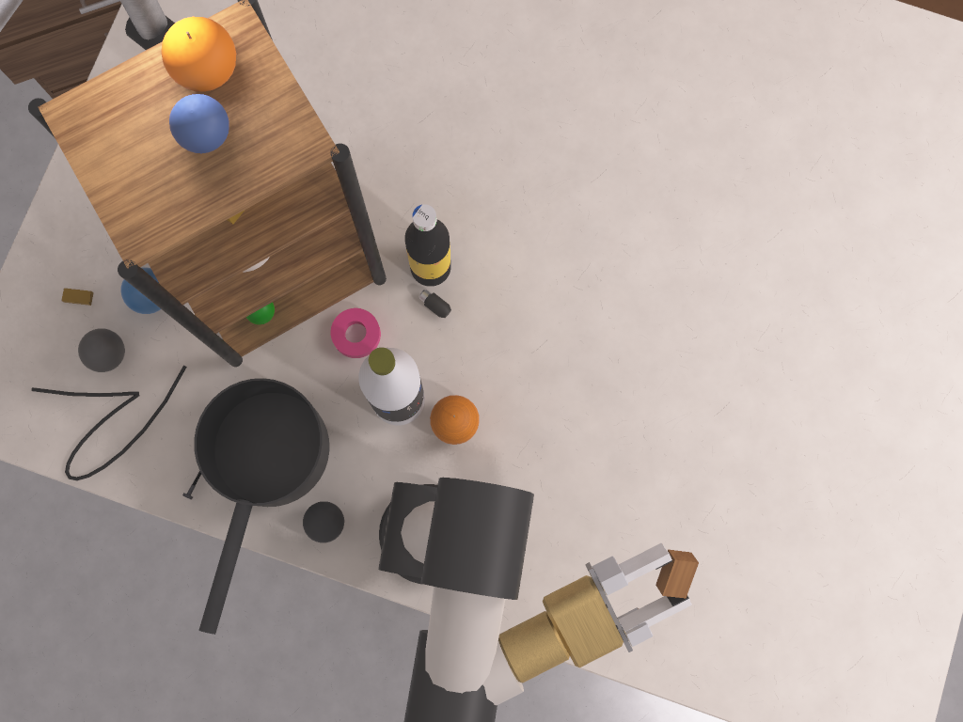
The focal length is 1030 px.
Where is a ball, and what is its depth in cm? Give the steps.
Position in the image: (101, 350)
Opposite edges: (78, 350), (124, 350)
Size in the image = 124 - 78 = 46 px
Physical size ~ 6.0 cm
Depth = focal length * physical size / size in the image = 1030 * 6.0 / 46 = 134.3 cm
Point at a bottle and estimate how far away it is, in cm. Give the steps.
Position in the image: (428, 247)
Opposite edges: (406, 249), (448, 241)
Size in the image = sqrt((448 - 406)**2 + (249 - 241)**2) = 43 px
Physical size ~ 5.7 cm
Depth = focal length * physical size / size in the image = 1030 * 5.7 / 43 = 136.5 cm
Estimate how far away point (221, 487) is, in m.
1.39
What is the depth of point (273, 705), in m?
2.29
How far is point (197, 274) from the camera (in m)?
1.17
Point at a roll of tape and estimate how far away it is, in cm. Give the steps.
Position in the image: (351, 320)
Opposite edges: (331, 333), (380, 333)
Size in the image = 380 - 331 = 49 px
Physical size ~ 7.0 cm
Depth = focal length * physical size / size in the image = 1030 * 7.0 / 49 = 147.1 cm
